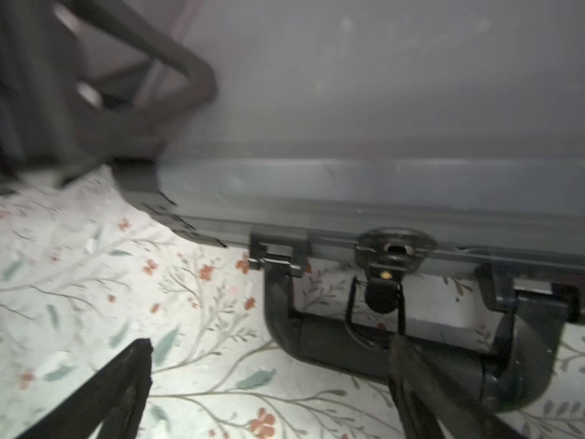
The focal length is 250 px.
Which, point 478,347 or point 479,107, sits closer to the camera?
point 479,107

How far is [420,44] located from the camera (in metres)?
0.109

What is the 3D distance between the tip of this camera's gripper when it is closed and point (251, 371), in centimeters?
8.2

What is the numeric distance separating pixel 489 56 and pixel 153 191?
0.156 m

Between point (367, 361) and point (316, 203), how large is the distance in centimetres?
8.8

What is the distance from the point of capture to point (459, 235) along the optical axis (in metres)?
0.104

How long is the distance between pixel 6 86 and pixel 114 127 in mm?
28

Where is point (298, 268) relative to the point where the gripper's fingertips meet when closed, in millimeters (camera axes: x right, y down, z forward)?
(11, -23, 46)

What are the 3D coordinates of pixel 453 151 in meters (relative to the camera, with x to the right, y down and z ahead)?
(0.053, -0.021, 0.086)

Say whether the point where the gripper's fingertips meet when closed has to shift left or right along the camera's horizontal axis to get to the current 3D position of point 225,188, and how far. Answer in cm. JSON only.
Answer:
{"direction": "left", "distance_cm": 2.3}

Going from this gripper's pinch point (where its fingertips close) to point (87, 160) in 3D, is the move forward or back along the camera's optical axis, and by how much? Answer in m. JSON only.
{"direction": "back", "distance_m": 0.020}

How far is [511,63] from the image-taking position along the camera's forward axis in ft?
0.313

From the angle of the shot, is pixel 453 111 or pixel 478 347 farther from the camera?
pixel 478 347

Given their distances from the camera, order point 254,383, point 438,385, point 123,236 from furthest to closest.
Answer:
point 123,236 > point 254,383 > point 438,385

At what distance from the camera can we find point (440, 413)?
0.073 meters

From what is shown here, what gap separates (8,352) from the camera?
0.205 m

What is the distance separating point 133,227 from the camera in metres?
0.234

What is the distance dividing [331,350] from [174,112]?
5.50 inches

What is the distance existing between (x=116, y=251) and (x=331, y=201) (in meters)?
0.228

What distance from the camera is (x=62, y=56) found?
0.226 ft

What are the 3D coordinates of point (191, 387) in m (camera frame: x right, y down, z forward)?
(-0.071, 0.108, 0.165)

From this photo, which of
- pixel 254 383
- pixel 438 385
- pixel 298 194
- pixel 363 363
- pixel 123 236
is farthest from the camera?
pixel 123 236

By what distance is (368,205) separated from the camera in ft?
0.320

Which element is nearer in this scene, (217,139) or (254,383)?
(217,139)

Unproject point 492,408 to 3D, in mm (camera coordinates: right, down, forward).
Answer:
(91, 81, 124)

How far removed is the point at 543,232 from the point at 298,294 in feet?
0.411

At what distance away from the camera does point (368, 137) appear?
9.6cm
